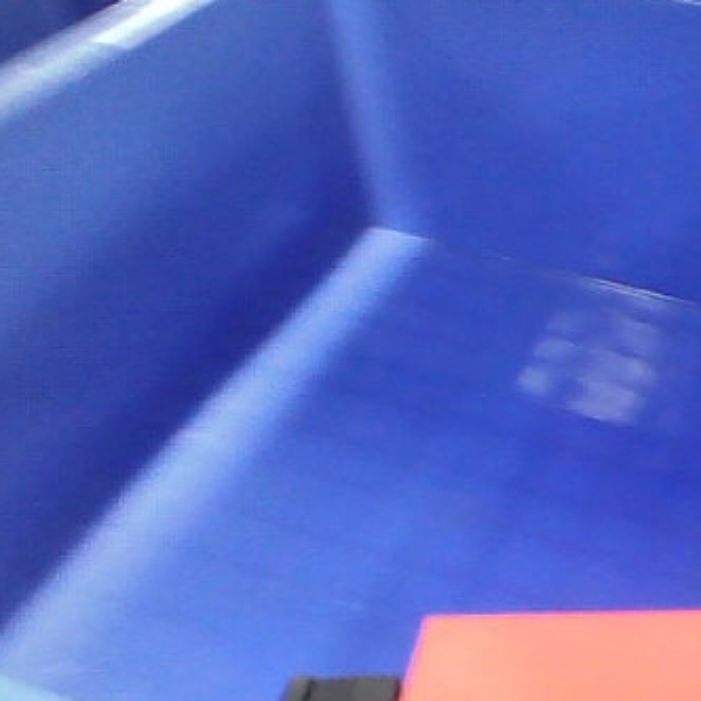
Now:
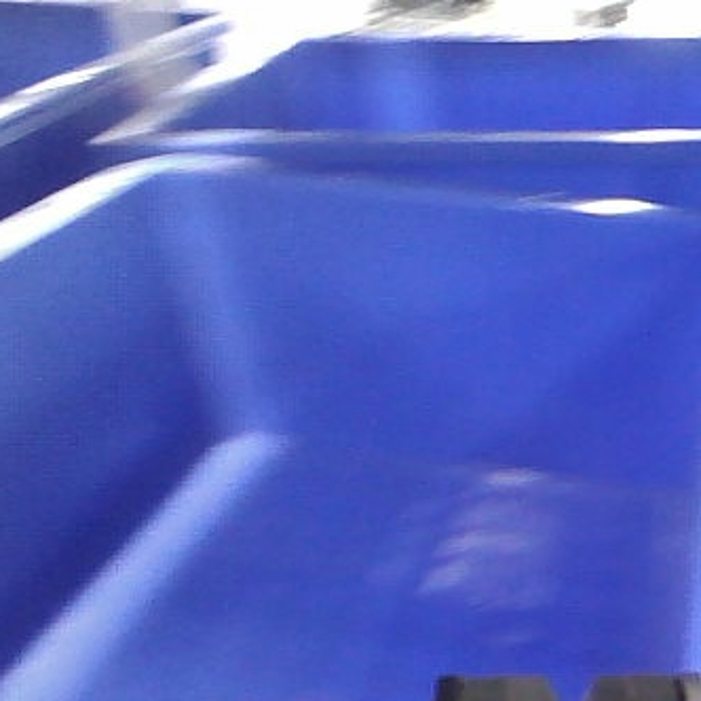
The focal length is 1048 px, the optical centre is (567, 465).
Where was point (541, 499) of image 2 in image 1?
[687, 325]
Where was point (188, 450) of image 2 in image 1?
[339, 237]
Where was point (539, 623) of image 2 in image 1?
[676, 452]
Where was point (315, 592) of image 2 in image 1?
[459, 395]
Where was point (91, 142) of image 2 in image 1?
out of view
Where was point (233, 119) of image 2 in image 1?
out of view
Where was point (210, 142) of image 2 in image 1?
out of view
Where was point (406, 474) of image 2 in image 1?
[552, 284]
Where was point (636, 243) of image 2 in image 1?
out of view
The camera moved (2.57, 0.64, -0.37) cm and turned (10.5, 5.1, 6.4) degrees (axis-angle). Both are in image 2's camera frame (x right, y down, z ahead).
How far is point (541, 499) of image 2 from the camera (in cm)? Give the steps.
Same point in image 1: (687, 325)
Lens distortion: small
Corrected for the turn = (687, 325) rotated by (-10.5, -5.1, -6.4) degrees = (587, 511)
Disparity in x = 587 - 541 = 46 px
Pixels from centre = 587 - 567 = 20 px
Depth = (focal length × move right - pixels from centre × move ahead) / disparity = (1048 × 2.57 - 20 × (-0.37)) / 46 = (2693.36 - (-7.4)) / 46 = 2700.76 / 46 = 58.7 cm
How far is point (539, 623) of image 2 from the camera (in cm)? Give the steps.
Same point in image 1: (676, 452)
Lens distortion: small
Corrected for the turn = (676, 452) rotated by (-10.5, -5.1, -6.4) degrees = (592, 638)
Disparity in x = 592 - 539 = 53 px
Pixels from centre = 592 - 567 = 25 px
Depth = (focal length × move right - pixels from centre × move ahead) / disparity = (1048 × 2.57 - 25 × (-0.37)) / 53 = (2693.36 - (-9.25)) / 53 = 2702.61 / 53 = 51.0 cm
